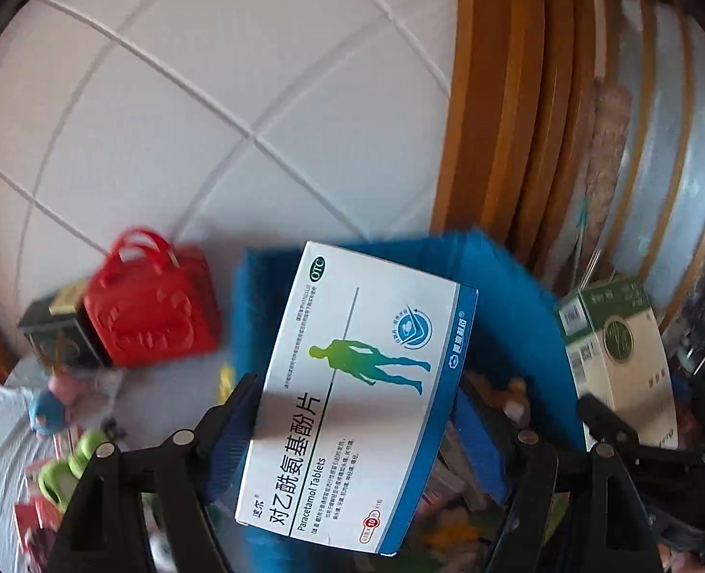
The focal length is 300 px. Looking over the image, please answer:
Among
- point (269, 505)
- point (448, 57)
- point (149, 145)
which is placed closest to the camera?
point (269, 505)

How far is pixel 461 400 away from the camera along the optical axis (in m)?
0.095

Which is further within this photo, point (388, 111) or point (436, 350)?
point (388, 111)

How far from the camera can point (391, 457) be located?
90 mm

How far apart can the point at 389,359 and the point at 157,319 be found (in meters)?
0.513

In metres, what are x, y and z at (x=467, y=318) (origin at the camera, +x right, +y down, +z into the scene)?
(0.044, 0.012, 0.106)

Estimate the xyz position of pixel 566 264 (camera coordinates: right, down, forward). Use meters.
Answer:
(0.793, -0.090, 0.882)

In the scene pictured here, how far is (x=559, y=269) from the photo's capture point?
872 mm

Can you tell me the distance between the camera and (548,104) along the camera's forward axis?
0.509 m

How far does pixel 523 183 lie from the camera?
654 mm

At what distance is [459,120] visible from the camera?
0.527 meters

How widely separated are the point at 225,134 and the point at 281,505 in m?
0.593

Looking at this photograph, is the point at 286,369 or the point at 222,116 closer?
the point at 286,369

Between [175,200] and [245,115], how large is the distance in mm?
222

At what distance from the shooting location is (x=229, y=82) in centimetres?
42.5

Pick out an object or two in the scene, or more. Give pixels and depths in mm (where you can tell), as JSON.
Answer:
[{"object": "black rectangular box", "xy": [52, 330]}, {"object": "blue fabric storage bin", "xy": [512, 301], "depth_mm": 409}, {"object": "grey cloth-covered tabletop", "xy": [13, 436]}, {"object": "white-and-blue cardboard paracetamol tablet box", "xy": [358, 388], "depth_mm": 96}]

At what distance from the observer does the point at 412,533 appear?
234 millimetres

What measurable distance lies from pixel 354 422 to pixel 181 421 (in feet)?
1.662
